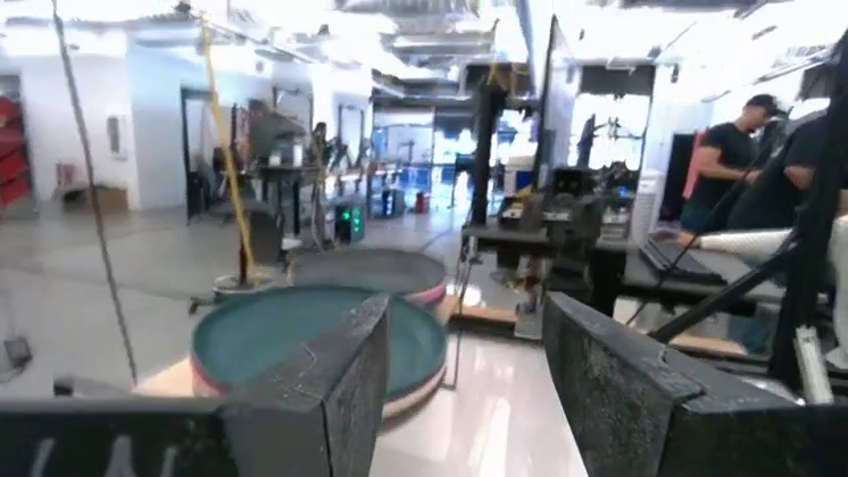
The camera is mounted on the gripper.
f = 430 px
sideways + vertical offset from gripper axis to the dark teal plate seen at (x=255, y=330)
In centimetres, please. Go 16.0 centimetres to the left and 14.2 centimetres down.
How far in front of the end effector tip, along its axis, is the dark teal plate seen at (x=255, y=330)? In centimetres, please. Around 22.5 centimetres forward.
